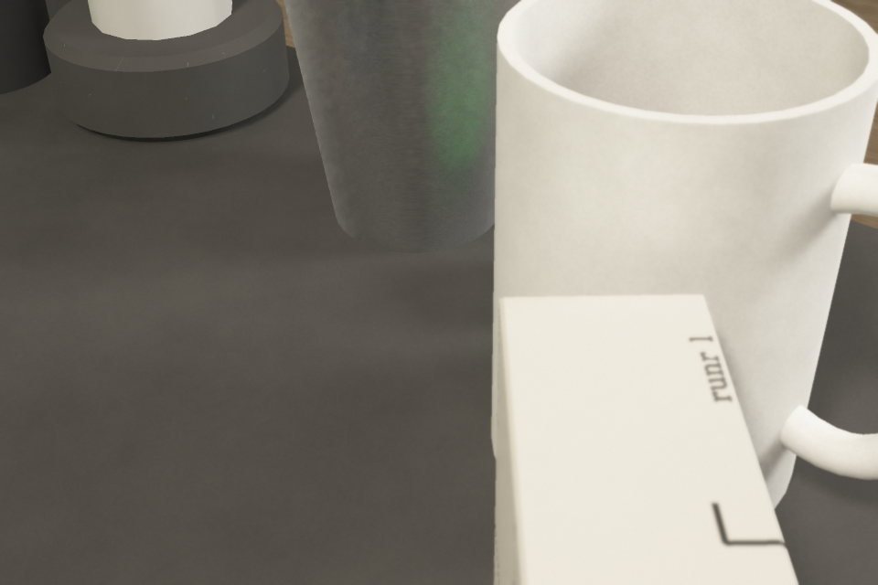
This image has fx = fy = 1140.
Depth comparison of the point at 868,156 and the point at 590,192: the farther is the point at 868,156.
The 3D distance between the point at 442,86 and the point at 132,107 comes to 6 inches.
The distance separating the point at 606,309 and the point at 725,240 is roughly 1 inch.
Measured from the camera, the farther of the point at 442,86 and the point at 725,240 is the point at 442,86.
Looking at the point at 287,38 and the point at 132,107, the one further back is the point at 287,38.
The point at 606,309 lies at roughly 8 inches from the camera.
